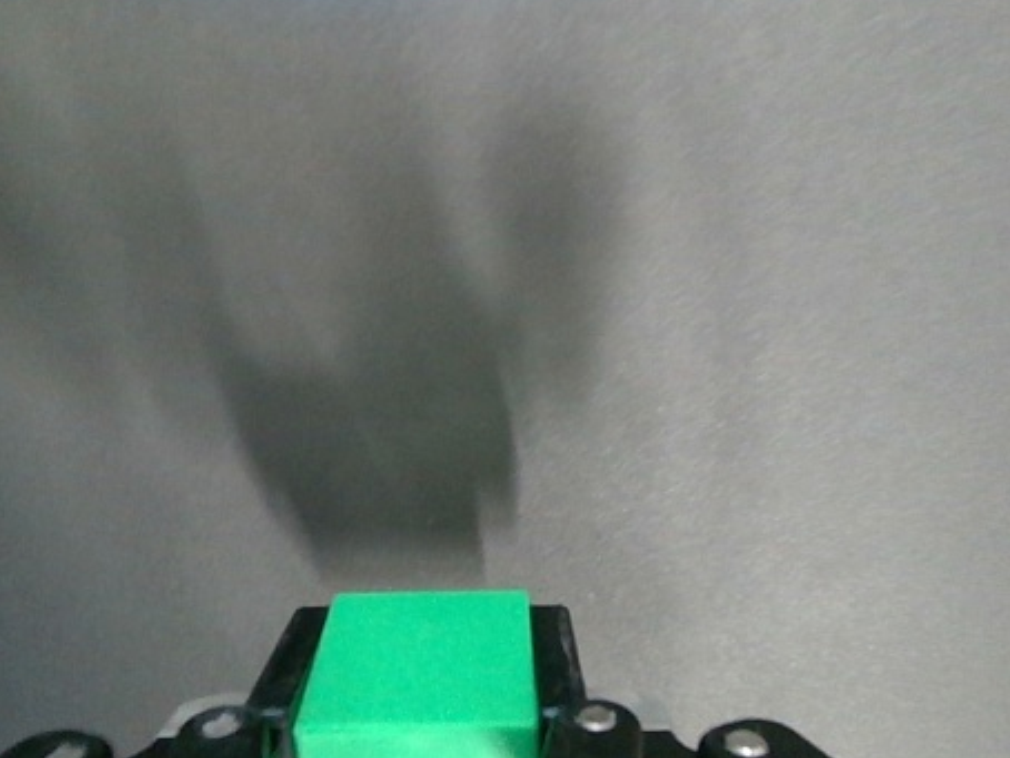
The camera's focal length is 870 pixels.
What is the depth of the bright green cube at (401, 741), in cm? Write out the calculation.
True size ~ 3.3 cm
Opposite edges: (296, 741), (537, 741)
Size in pixels = 537 - 296 = 241 px
Depth = focal length * true size / size in pixels = 870 * 3.3 / 241 = 11.9 cm
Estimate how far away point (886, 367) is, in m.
0.167
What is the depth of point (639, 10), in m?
0.144
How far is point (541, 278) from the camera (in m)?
0.162
